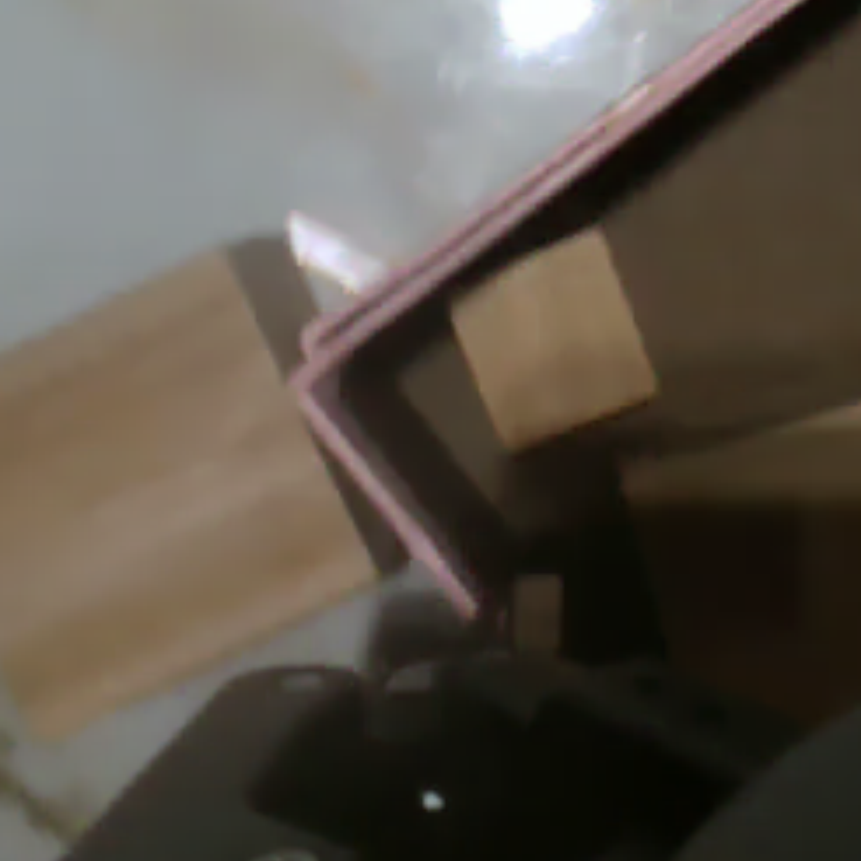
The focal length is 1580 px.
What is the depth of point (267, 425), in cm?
24.9
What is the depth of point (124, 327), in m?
0.25
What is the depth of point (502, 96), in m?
0.30
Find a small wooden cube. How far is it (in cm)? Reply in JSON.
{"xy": [551, 334], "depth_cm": 26.6}
